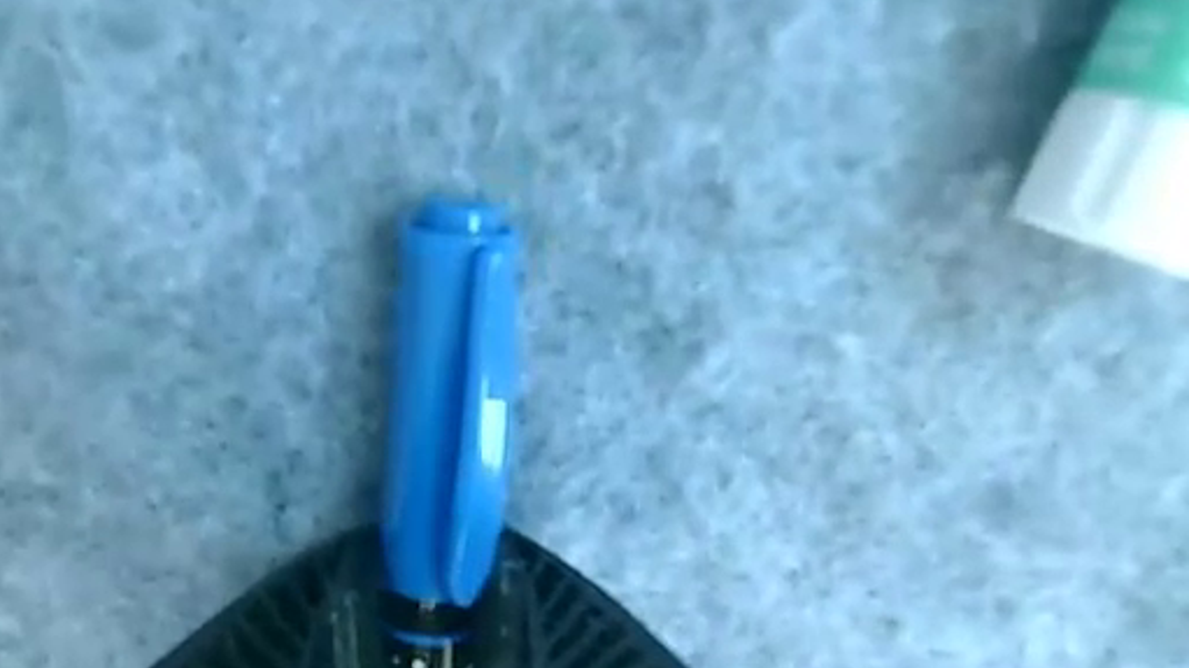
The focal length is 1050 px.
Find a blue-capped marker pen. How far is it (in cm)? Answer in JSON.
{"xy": [457, 294], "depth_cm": 11.2}
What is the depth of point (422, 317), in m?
0.113
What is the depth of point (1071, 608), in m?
0.140
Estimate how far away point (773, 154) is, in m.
0.118
